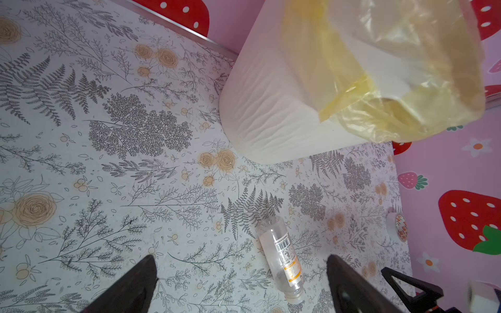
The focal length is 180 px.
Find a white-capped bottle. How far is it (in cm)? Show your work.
Position in the image: (282, 259)
Edge pixels: (269, 265), (296, 255)
Size in the image = √((296 − 269)² + (265 − 255)²) = 29 px
Actual size ≈ 5.5 cm
Depth = focal length × actual size / size in the image = 180 × 5.5 / 29 = 34.1 cm
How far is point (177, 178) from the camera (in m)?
0.315
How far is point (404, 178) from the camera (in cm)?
72.7
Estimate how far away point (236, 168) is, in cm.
37.3
